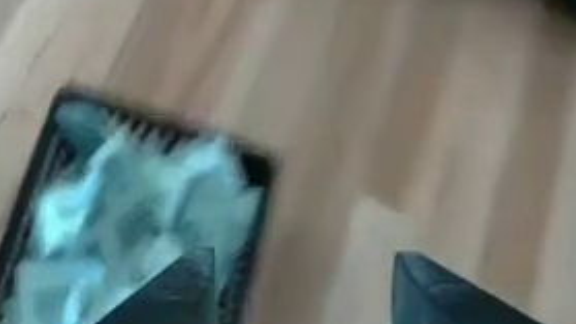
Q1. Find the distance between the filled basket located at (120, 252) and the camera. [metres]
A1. Approximately 0.281 metres.

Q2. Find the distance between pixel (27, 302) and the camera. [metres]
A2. Approximately 0.273 metres.

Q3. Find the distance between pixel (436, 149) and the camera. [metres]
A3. Approximately 0.424 metres.

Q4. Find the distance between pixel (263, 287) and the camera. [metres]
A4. Approximately 0.360 metres.

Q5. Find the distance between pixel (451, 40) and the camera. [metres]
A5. Approximately 0.452 metres.

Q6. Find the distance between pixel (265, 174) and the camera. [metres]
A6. Approximately 0.327 metres.

